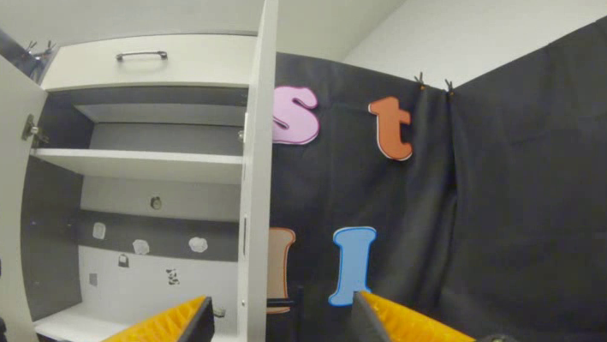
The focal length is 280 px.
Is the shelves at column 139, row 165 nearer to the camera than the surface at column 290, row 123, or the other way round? It's the shelves at column 139, row 165.
